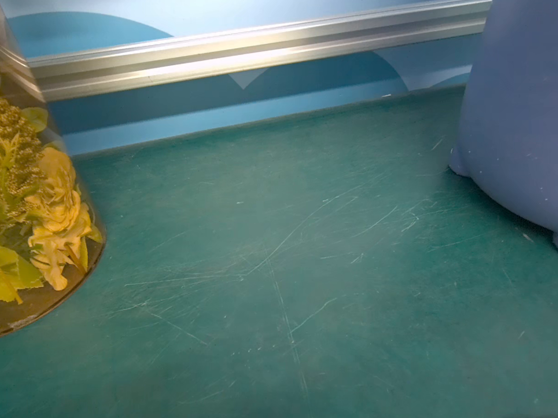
Prompt: distance from camera to pixel x=405, y=409?
(a) 11.0 in
(b) 5.7 in
Response: (b)

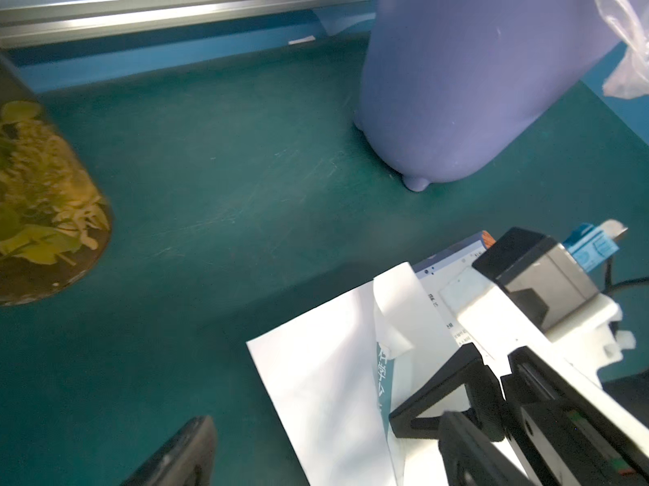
Prompt: distance from camera to pixel x=617, y=460?
(a) 3.6 in
(b) 1.9 in
Response: (a)

